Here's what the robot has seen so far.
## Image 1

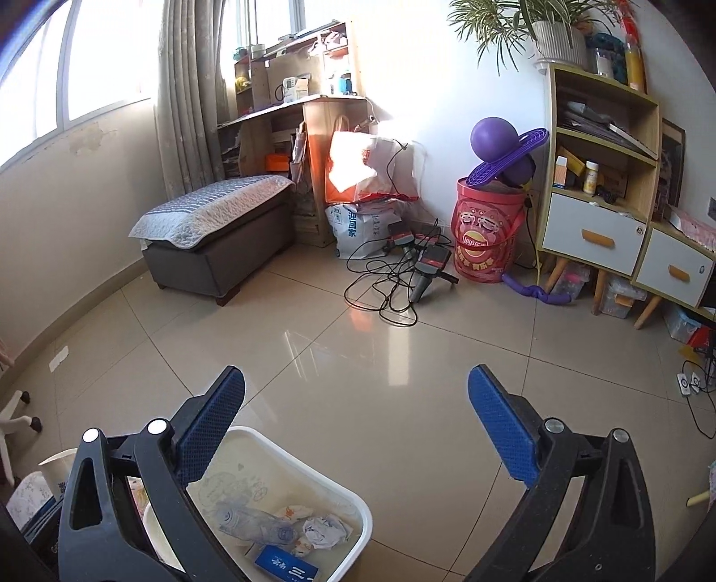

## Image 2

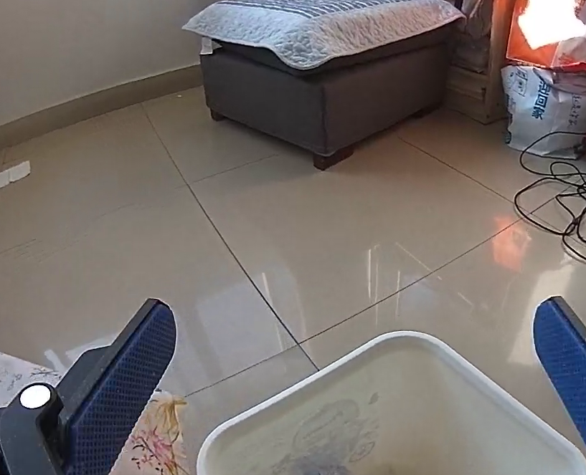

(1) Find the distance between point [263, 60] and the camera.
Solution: 104.7 cm.
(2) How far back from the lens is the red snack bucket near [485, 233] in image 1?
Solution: 84.1 cm.
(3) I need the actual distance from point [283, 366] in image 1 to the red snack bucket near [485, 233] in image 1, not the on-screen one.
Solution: 75.6 cm.
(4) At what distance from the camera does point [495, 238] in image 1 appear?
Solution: 83.1 cm.
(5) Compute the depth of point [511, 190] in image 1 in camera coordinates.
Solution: 76.0 cm.
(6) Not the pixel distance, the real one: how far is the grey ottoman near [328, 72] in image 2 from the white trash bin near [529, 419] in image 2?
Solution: 86.3 cm.
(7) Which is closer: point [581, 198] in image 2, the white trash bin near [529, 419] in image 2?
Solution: The white trash bin near [529, 419] in image 2.
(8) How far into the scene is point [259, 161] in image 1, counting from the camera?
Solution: 145.1 cm.
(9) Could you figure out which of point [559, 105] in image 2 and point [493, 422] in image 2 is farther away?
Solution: Point [559, 105] in image 2.
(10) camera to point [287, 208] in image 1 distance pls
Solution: 121.8 cm.
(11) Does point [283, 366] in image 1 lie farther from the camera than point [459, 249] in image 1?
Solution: No.
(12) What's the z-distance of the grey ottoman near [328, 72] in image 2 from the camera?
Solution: 95.8 cm.
